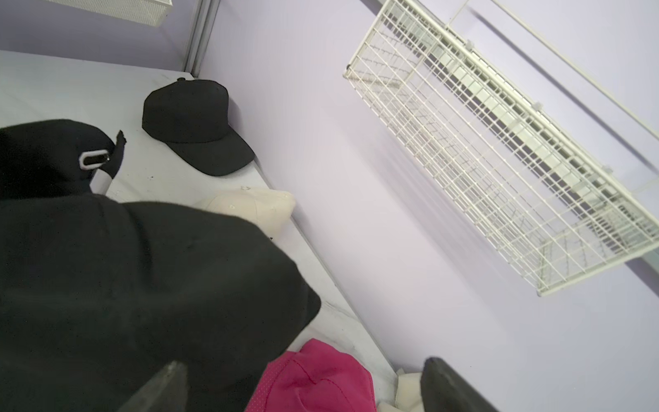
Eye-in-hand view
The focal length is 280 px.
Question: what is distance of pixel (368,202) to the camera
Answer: 52 cm.

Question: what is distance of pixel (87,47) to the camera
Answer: 55 cm.

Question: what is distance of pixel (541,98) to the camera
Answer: 35 cm.

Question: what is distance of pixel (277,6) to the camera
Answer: 55 cm.

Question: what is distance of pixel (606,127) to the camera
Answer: 32 cm.

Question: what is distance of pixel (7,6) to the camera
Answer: 43 cm.

